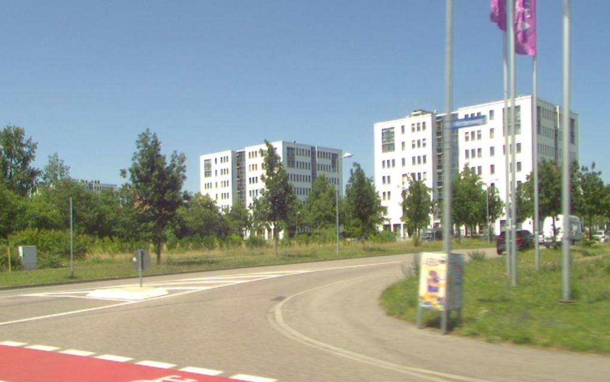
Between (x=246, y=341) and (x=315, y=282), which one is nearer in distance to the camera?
(x=246, y=341)

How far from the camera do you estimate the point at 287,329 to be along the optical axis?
1026 centimetres

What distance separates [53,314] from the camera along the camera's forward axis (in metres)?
11.7

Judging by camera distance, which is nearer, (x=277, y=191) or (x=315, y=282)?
(x=315, y=282)

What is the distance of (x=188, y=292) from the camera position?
53.5 feet

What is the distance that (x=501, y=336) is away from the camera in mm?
8797

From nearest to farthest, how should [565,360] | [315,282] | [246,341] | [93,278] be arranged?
1. [565,360]
2. [246,341]
3. [315,282]
4. [93,278]

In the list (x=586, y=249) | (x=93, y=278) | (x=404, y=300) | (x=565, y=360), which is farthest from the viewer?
(x=586, y=249)

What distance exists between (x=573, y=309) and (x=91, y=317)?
30.9 feet

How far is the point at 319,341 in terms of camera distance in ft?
30.0

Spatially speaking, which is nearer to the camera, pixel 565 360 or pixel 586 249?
pixel 565 360

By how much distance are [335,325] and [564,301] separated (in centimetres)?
630

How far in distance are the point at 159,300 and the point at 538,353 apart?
9.37 meters

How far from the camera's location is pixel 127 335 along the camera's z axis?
29.9 ft

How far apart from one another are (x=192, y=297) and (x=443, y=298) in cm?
761

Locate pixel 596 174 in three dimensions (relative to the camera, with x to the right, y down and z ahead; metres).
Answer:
(21.48, -1.03, 47.08)

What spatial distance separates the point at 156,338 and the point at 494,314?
6.26 metres

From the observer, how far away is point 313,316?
11.6 meters

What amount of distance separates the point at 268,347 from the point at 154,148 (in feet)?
73.0

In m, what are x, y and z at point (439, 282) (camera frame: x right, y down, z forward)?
(2.13, 1.42, 9.67)

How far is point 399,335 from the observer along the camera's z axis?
9.49m

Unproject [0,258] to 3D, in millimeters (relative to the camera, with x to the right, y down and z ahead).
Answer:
(-14987, 3138, 26985)

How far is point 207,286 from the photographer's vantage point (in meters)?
18.3
